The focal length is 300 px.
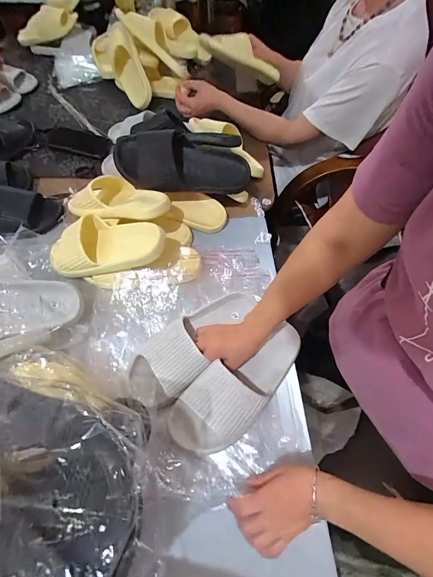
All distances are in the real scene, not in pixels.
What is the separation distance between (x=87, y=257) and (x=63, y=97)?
30.87 inches

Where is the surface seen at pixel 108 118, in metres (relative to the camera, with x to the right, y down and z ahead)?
(-0.343, -0.540, 0.948)

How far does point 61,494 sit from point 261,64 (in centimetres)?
113.8

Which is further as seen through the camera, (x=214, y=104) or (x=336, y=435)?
(x=336, y=435)

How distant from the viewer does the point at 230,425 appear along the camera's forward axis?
1.485 feet

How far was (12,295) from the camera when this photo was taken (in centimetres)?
48.8

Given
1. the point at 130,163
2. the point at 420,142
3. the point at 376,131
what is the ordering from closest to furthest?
1. the point at 420,142
2. the point at 130,163
3. the point at 376,131

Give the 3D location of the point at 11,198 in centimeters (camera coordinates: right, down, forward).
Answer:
(-46.6, -20.6, 67.9)

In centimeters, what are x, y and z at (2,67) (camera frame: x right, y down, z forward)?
(-70.7, -73.3, 98.6)

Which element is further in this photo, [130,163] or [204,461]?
[130,163]

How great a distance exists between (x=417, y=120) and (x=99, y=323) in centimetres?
53.3

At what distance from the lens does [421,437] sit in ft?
1.144

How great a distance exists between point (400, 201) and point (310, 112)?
27.90 inches

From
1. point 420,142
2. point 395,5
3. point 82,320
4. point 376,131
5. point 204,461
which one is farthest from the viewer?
point 376,131

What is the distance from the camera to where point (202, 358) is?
1.580 ft

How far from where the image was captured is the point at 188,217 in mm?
681

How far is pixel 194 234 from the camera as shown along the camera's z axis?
686 millimetres

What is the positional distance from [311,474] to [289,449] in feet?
0.300

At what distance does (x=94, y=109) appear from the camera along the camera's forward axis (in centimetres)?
97.7

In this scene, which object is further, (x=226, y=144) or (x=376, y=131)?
(x=376, y=131)

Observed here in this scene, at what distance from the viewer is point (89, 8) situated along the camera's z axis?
1.170m

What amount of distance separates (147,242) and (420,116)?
16.67 inches

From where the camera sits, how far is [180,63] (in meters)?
1.032
